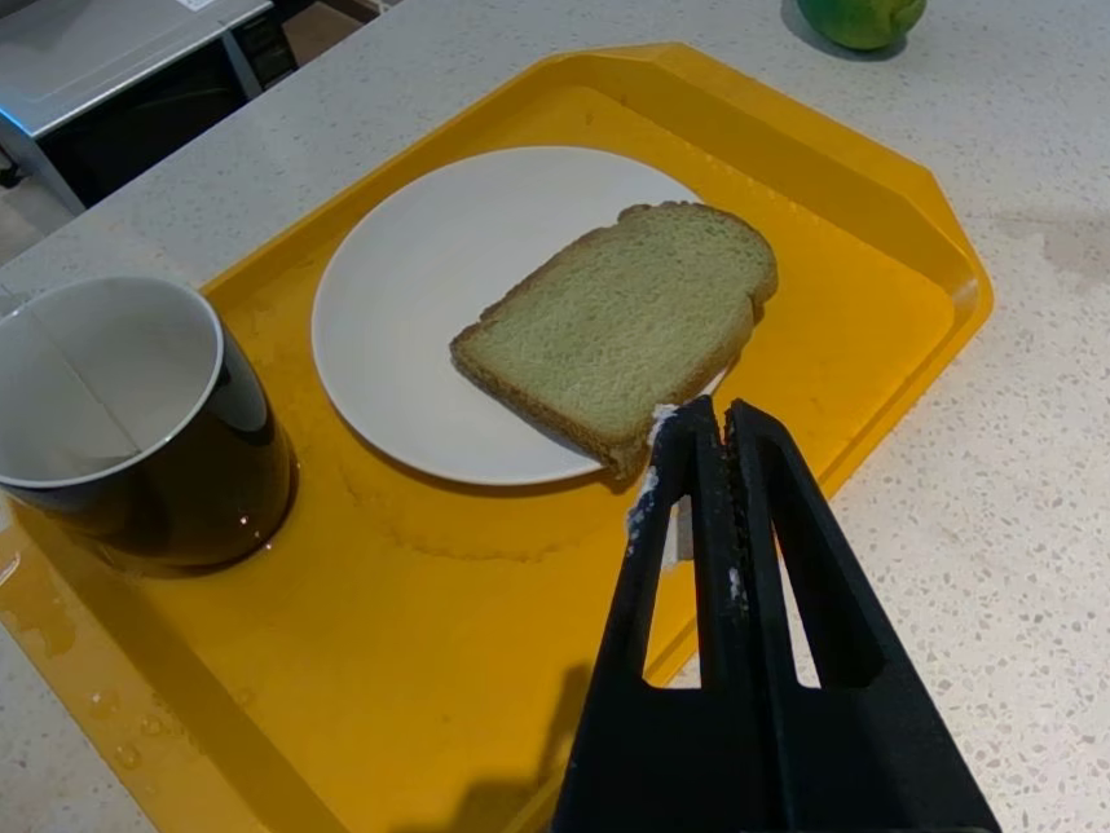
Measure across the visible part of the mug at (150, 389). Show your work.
True span ≈ 9.6 cm
Edges: (72, 528), (202, 297)
Apparent span = √((202 - 72)² + (528 - 297)²) = 265 px
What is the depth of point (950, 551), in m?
0.341
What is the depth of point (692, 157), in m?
0.481
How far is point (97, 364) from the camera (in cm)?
33.3
